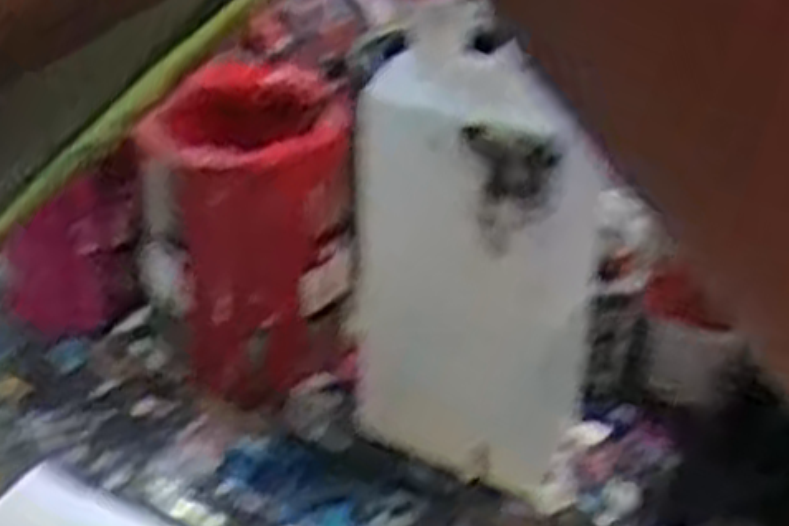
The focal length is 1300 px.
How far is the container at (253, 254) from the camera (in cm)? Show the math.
Edges: (242, 57), (242, 407)
Actual size ≈ 18.5 cm
Size in the image = 407 - 57 = 350 px
Depth = focal length · actual size / size in the image = 1300 · 18.5 / 350 = 68.7 cm
